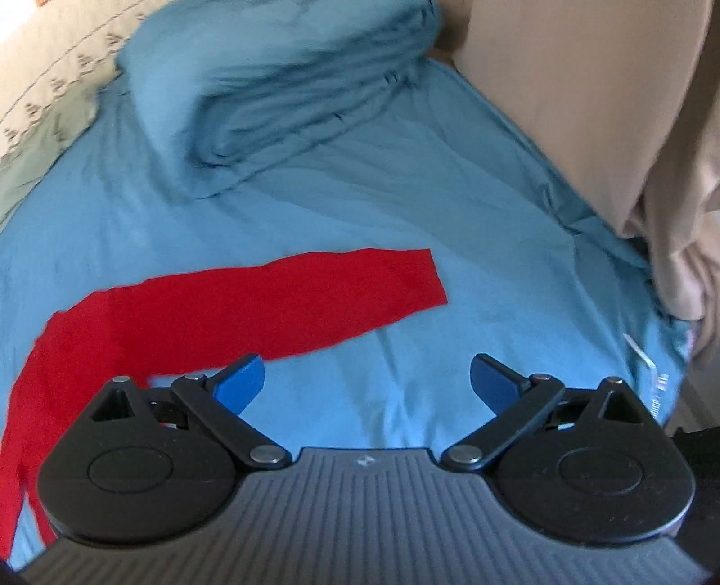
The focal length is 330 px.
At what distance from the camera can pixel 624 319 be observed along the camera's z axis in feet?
1.04

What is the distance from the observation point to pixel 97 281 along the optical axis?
17.12 inches

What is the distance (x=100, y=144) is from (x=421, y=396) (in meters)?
1.03

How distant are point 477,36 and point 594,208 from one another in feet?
1.12

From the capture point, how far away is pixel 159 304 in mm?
388

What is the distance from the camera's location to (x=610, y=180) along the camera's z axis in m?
0.30

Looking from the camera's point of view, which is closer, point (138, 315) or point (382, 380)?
point (382, 380)

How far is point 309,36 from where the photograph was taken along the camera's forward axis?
0.36m

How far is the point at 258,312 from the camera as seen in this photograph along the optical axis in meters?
0.36

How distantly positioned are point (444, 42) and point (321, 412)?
68.3 cm

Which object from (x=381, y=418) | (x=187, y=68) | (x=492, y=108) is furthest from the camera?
(x=492, y=108)

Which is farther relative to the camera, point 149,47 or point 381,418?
point 149,47

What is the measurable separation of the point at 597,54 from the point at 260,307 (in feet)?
1.59

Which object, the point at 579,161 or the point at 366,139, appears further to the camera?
the point at 366,139

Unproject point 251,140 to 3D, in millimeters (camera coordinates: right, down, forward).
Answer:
(-164, -213, 425)

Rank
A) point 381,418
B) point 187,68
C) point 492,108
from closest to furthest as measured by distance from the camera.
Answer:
point 381,418, point 187,68, point 492,108

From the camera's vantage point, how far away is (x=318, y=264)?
379mm

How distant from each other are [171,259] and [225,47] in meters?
0.32

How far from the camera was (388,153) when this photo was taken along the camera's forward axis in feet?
1.52

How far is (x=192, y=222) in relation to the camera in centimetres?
44.1

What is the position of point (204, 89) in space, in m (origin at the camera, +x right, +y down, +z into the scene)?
(-0.212, -0.261, 0.344)

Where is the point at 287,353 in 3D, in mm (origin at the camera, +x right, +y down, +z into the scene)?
(-82, 67, 337)

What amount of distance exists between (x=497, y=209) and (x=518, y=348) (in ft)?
0.60
